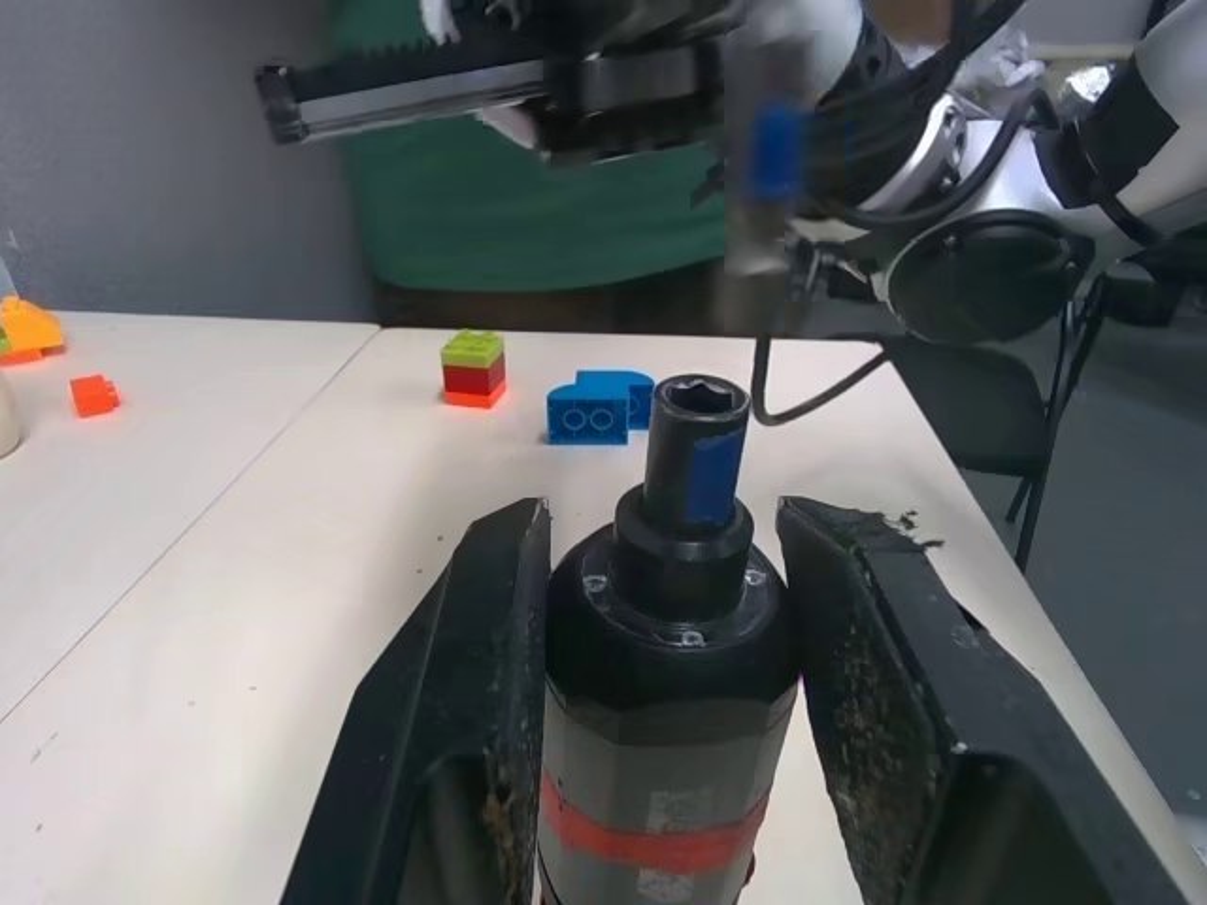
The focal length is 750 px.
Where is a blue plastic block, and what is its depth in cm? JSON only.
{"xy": [589, 415], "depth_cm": 42.5}
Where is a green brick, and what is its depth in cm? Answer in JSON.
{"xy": [472, 349], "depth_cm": 46.9}
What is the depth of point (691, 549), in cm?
7.7
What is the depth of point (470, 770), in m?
0.057
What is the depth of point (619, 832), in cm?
8.8
